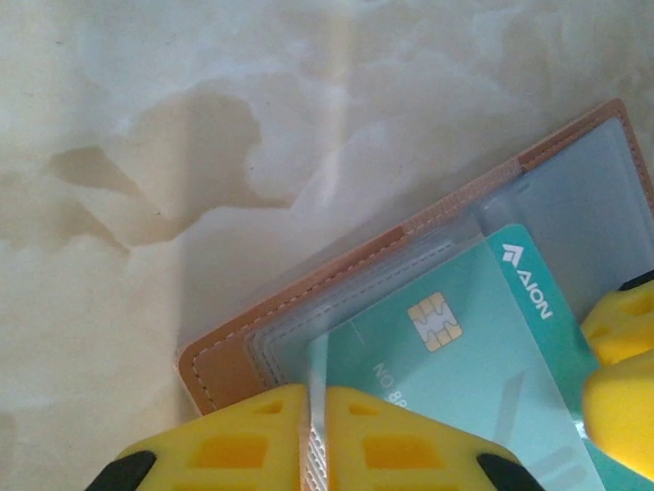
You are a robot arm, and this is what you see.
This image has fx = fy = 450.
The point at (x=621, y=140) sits 14 centimetres from the camera.
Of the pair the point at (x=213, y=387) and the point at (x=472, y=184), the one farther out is the point at (x=472, y=184).
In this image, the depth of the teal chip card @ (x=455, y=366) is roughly 10 centimetres.
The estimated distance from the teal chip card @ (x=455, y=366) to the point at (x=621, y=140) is 10 centimetres.
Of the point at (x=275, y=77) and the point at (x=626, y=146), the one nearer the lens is the point at (x=275, y=77).
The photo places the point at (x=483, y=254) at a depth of 10 centimetres.
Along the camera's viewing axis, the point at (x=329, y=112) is 10 centimetres out.
